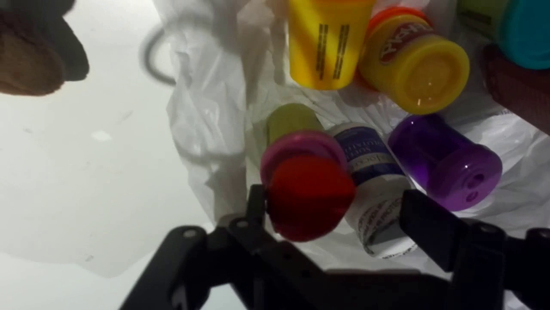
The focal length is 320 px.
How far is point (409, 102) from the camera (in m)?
0.159
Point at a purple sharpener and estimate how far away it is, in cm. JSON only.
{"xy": [447, 163], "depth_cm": 18.9}
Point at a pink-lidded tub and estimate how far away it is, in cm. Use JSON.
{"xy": [300, 142], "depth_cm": 16.4}
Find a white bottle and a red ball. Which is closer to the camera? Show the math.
White bottle: at (374, 180), depth ≈ 16.8 cm
Red ball: at (310, 198), depth ≈ 14.3 cm
Compare the depths: 14.3 < 16.8
Closer: red ball
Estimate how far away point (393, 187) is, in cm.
16.2
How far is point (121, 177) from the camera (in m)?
0.245
